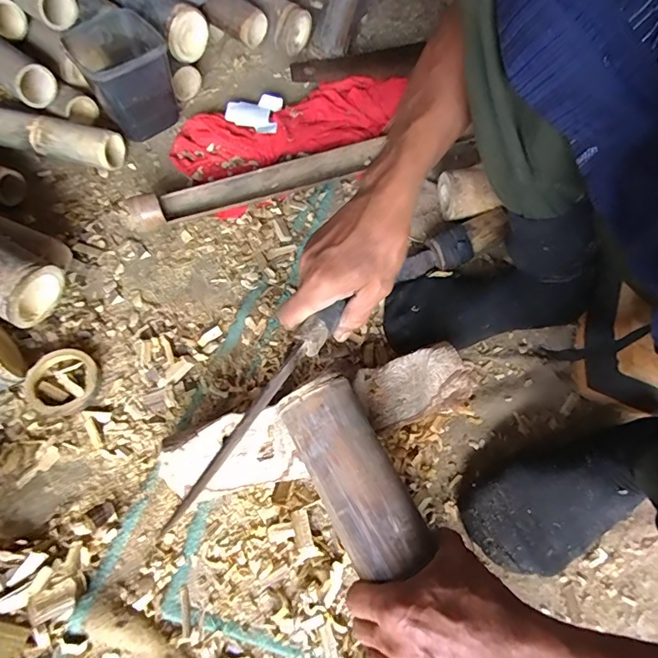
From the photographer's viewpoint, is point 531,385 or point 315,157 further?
point 315,157

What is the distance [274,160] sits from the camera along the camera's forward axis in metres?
0.651

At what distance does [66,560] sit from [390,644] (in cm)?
32.8

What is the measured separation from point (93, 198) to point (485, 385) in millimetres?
594

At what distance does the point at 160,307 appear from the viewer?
0.574 metres

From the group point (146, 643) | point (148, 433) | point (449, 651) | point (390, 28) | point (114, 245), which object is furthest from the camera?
point (390, 28)

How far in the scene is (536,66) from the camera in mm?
232

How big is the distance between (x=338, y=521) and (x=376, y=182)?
29.5 cm

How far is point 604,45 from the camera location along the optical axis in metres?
0.213

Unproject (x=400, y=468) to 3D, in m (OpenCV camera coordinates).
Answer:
(0.080, 0.155, 0.493)

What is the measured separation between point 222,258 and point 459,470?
0.403m

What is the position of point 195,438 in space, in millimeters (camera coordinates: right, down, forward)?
(-133, 110, 442)

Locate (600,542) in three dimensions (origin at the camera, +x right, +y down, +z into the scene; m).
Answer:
(0.287, 0.226, 0.467)

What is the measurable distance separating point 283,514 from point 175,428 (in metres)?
0.159

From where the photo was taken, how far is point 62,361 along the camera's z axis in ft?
1.726

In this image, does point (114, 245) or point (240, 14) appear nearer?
point (114, 245)

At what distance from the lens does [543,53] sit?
224 millimetres

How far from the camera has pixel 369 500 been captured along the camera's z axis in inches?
14.74

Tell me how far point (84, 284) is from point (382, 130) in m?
0.480

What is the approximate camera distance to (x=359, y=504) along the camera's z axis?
0.374 m

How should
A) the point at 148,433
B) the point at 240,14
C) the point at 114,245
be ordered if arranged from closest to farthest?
the point at 148,433, the point at 114,245, the point at 240,14

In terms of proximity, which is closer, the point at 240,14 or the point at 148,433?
the point at 148,433

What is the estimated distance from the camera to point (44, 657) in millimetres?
413
